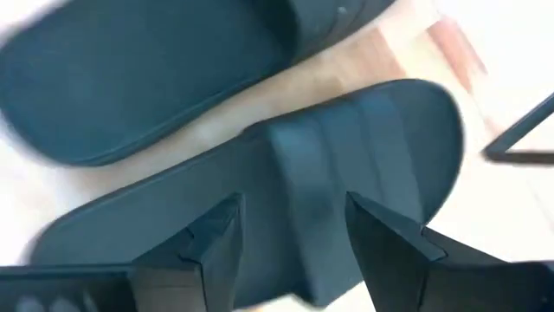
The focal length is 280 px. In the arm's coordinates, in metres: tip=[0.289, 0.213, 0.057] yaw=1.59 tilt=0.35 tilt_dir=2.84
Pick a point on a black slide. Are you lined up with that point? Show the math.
Black slide: pixel (318, 148)
Going straight down, the gripper lands at: (292, 193)
Error right in the image ≈ 0.012 m
Error up in the image ≈ 0.021 m
Image right, in the arm's axes = (cos(yaw), sin(yaw)) = (cos(1.59), sin(1.59)) = (-0.019, 1.000)
Image up, in the arm's axes = (-sin(yaw), cos(yaw)) = (-1.000, -0.019)
Move = error right × image right + error up × image up = 0.012 × (-0.019, 1.000) + 0.021 × (-1.000, -0.019) = (-0.021, 0.012) m
New position = tip + move = (0.289, 0.213) + (-0.021, 0.012) = (0.268, 0.225) m
Length of the move = √((-0.021)² + 0.012²) = 0.024 m
Lined up (within 0.02 m)? 0.024 ≥ 0.02, so no
